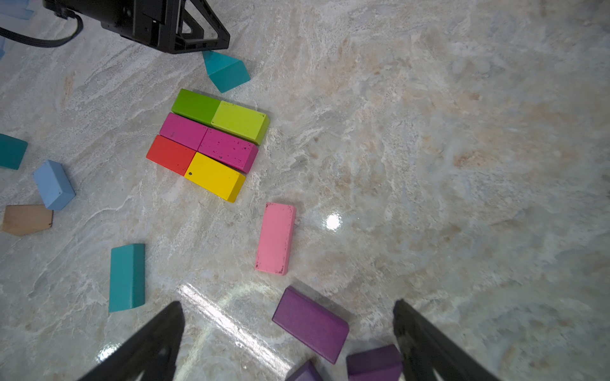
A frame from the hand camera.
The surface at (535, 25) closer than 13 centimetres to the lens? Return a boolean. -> false
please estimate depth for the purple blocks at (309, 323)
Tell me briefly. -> About 18 centimetres from the camera.
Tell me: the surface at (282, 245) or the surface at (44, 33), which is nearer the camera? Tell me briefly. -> The surface at (282, 245) is closer to the camera.
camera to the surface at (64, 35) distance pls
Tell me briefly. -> Roughly 36 centimetres from the viewpoint.
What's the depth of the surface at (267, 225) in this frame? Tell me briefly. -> Roughly 20 centimetres.
